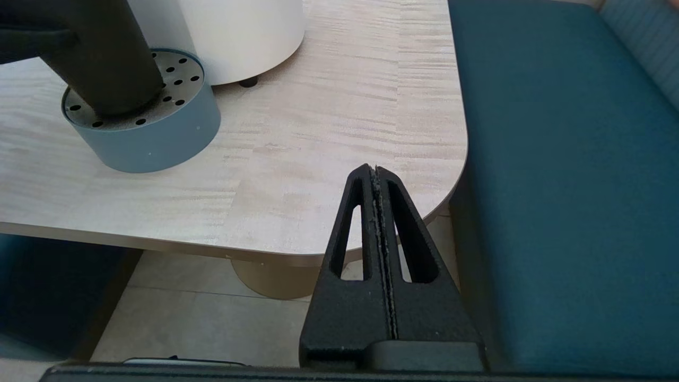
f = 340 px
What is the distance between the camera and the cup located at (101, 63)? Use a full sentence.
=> Along the camera's viewing axis, the cup located at (101, 63) is 0.241 meters out.
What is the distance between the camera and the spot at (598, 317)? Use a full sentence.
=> Along the camera's viewing axis, the spot at (598, 317) is 0.523 meters out.
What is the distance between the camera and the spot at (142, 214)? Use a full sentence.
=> Along the camera's viewing axis, the spot at (142, 214) is 0.278 meters out.
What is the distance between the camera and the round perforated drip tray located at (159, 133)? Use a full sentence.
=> Along the camera's viewing axis, the round perforated drip tray located at (159, 133) is 0.281 meters out.
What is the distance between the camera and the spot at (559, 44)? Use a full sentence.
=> Along the camera's viewing axis, the spot at (559, 44) is 0.986 meters out.
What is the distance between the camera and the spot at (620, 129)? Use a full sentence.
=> Along the camera's viewing axis, the spot at (620, 129) is 0.771 meters out.
